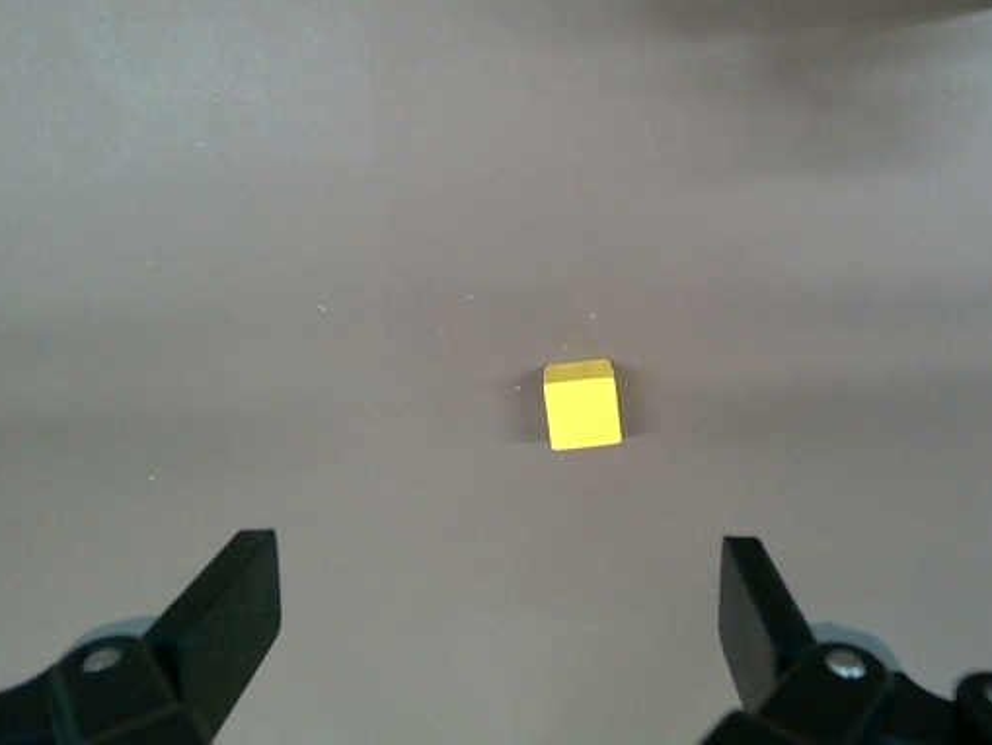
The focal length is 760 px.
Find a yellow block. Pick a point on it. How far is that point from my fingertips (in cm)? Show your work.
Where the fingertips would meet: pixel (506, 554), depth ≈ 16.4 cm
Yellow block: pixel (579, 389), depth ≈ 51.7 cm
Ahead = object depth − fingertip depth = 51.7 − 16.4 = 35.3 cm
Right of the fingertips ≈ 2.7 cm
Down from the fingertips ≈ 1.5 cm
Distance = √(ahead² + right² + down²) = √(35.3² + 2.7² + 1.5²) = 35.4 cm
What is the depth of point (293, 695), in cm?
62.0
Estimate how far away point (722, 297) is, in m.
0.557
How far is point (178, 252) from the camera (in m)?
0.552
